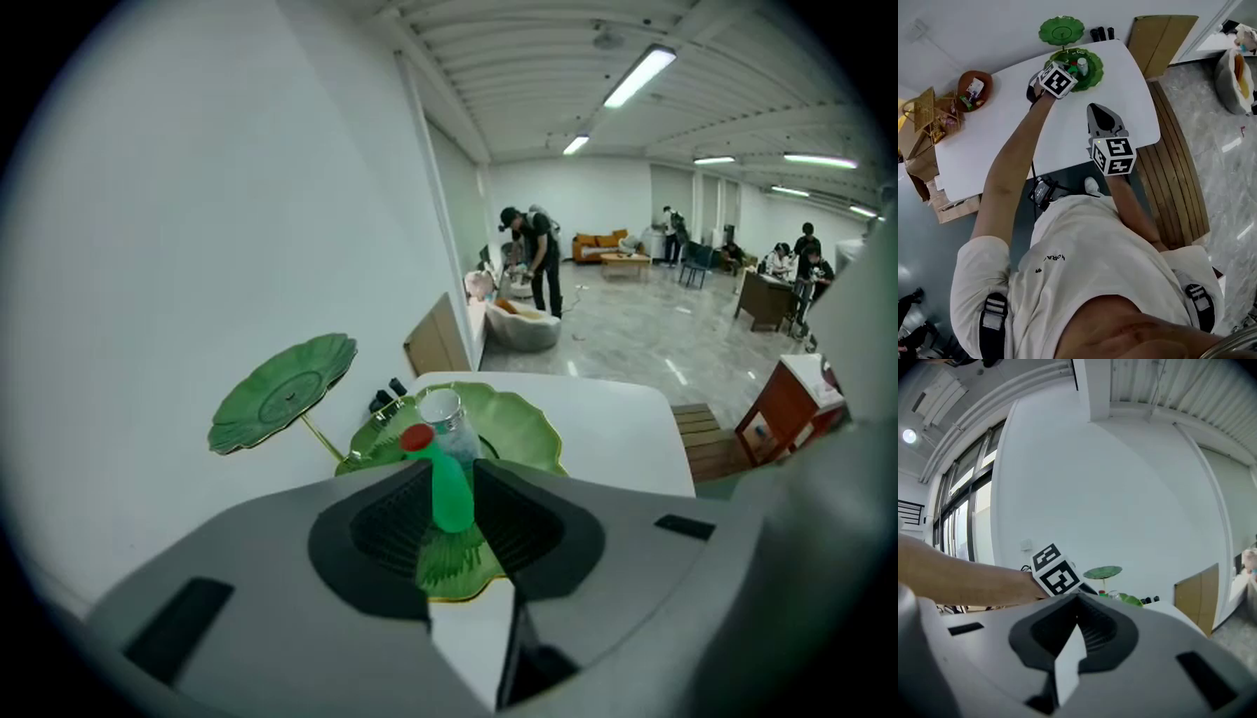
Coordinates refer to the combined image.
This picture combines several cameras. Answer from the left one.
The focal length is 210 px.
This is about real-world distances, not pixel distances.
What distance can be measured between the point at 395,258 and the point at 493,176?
17.026ft

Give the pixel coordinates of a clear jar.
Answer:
(444, 417)

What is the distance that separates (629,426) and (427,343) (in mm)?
860

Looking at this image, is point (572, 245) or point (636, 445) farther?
point (572, 245)

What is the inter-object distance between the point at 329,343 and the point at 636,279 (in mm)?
5001

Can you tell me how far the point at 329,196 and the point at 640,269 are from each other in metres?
5.114

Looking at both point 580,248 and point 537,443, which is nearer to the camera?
point 537,443

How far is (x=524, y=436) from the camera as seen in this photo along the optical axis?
18.5cm

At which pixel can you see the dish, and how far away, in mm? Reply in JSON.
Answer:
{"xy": [527, 428], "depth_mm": 188}

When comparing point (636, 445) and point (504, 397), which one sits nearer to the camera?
point (504, 397)

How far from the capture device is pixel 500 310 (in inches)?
90.59

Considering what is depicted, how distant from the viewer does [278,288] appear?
37.3 cm

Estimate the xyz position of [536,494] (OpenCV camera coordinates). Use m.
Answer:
(0.030, 0.049, 0.064)

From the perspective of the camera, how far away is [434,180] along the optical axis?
114.0 centimetres

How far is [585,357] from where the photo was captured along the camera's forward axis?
1962 millimetres

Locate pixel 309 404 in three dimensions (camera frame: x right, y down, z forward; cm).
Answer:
(-11.3, 3.9, 14.8)

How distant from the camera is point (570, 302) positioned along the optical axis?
301.5 cm

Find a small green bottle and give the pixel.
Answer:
[451,483]

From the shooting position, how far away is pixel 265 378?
0.207m

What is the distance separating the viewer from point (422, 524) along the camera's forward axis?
87 mm
